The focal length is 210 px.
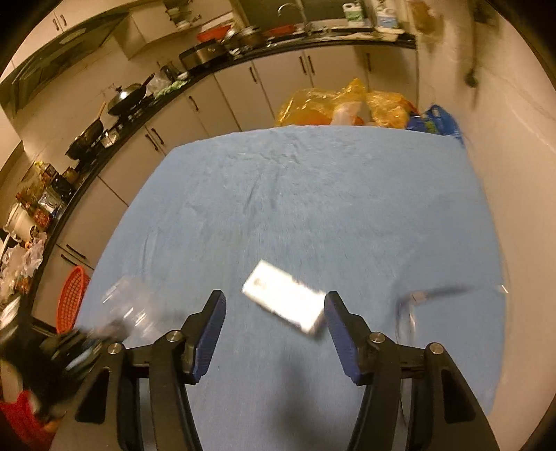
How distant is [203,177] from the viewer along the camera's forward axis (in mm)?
389

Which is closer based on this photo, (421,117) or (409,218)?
(409,218)

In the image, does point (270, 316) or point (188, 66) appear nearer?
point (270, 316)

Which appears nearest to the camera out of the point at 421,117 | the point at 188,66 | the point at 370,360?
the point at 370,360

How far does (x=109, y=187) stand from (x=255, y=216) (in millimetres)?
988

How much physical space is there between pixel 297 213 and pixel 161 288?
22.3cm

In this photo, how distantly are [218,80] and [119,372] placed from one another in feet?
5.97

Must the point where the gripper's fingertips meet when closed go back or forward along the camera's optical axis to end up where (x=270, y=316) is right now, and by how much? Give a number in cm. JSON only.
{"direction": "forward", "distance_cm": 8.5}

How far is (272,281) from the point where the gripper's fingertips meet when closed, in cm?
7.0

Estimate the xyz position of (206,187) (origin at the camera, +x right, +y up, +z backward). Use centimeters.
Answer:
(-12.1, 9.4, -36.8)

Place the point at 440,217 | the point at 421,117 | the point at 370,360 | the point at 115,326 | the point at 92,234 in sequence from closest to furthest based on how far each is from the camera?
the point at 370,360 < the point at 115,326 < the point at 440,217 < the point at 421,117 < the point at 92,234

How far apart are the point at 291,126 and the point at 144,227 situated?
364 mm

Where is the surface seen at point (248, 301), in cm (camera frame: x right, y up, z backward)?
(-2.7, -7.0, -23.1)

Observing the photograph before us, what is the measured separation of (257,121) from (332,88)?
70.4 cm

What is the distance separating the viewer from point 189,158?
45.5cm

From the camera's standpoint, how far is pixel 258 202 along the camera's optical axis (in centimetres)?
30.8

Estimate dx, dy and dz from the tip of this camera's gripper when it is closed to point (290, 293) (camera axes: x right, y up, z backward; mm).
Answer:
(14, -13, -59)

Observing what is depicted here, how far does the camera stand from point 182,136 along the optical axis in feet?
3.92

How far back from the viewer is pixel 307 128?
0.38 metres

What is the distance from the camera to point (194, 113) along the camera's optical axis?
121.9 cm

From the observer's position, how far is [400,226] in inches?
8.76

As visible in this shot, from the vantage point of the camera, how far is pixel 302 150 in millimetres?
344

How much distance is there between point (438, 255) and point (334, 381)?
177mm

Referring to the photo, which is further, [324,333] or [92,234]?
[92,234]

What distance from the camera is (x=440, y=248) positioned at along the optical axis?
0.629 feet

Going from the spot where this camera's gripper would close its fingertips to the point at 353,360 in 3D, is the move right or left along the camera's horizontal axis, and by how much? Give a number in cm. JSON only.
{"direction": "right", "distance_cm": 3.0}

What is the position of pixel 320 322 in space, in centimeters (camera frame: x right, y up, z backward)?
(4.7, -8.3, -19.7)
